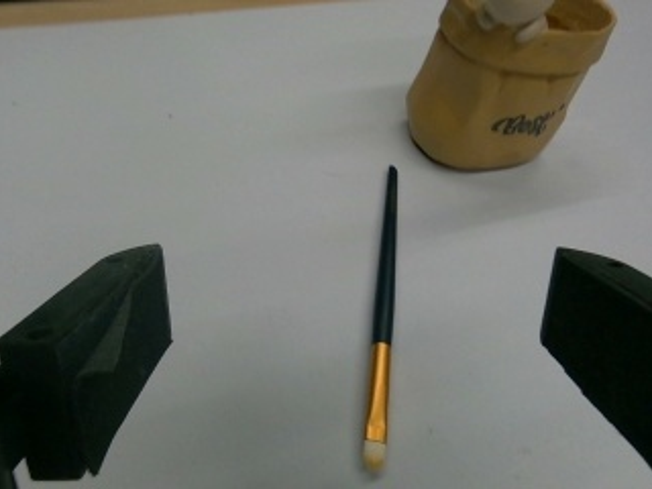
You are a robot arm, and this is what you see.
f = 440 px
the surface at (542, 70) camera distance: 0.20m
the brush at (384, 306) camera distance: 0.18m
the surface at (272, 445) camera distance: 0.14m
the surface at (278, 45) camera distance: 0.32m
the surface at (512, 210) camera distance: 0.23m
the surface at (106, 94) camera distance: 0.26m
